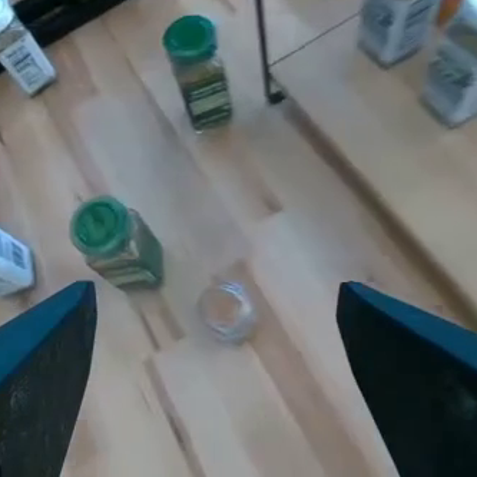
[request] Horizontally speaking, does the green-labelled jar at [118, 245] need to move left or right to be in the middle of the image?
[reply] right
[request] Is the green-labelled jar small enough across to fit between gripper fingers set to 0.94 in? True or false?
[reply] false
